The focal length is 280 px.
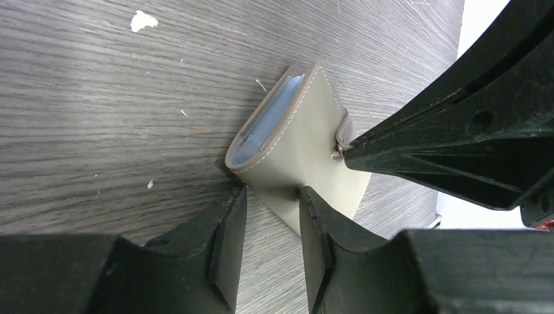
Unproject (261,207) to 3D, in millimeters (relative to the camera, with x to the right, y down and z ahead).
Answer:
(-9, 28, 167)

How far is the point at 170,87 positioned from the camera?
0.381 ft

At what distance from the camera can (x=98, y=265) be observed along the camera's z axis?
3.2 centimetres

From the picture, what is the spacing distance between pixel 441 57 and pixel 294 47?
33.1 cm

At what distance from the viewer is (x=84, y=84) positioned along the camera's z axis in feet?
0.31

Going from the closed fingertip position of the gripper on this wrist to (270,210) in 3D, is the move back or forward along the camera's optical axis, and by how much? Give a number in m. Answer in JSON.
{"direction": "forward", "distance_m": 0.024}

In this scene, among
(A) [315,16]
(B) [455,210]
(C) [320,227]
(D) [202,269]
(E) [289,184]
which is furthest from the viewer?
(B) [455,210]

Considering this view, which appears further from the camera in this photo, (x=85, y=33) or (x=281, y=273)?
(x=281, y=273)

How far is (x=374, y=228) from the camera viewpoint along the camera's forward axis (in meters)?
0.30

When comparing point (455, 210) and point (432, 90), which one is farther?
point (455, 210)

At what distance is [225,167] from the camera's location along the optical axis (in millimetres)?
143

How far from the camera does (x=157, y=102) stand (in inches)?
4.45

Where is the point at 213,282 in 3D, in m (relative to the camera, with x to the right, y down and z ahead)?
(-0.016, 0.032, 0.072)

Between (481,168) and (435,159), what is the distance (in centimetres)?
1.8

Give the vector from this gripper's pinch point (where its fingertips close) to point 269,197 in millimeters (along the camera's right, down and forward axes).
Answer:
(-1, 2, -3)

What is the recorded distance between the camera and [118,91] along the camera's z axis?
0.10m

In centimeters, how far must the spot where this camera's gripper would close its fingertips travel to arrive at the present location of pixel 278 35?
8.7

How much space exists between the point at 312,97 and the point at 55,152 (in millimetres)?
108

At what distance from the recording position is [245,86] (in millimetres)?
145

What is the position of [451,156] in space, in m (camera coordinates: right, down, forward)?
(0.079, -0.001, 0.127)

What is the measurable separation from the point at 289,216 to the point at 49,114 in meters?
0.12

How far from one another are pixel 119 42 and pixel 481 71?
0.13 m

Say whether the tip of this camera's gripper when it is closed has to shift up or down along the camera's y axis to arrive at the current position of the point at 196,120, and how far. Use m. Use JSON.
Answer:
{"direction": "up", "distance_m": 0.035}

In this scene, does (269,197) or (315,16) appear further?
(315,16)

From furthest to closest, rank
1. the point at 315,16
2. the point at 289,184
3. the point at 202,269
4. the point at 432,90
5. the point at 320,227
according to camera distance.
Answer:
the point at 315,16, the point at 289,184, the point at 432,90, the point at 320,227, the point at 202,269

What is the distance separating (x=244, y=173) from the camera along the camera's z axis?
13.1cm

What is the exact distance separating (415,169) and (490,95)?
2.39 inches
